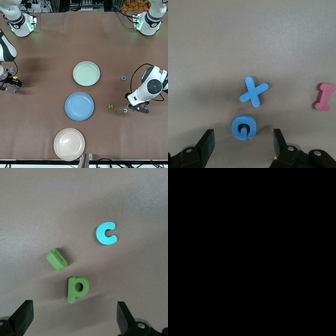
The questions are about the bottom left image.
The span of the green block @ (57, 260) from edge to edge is 2 cm.
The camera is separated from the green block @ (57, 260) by 15 cm.
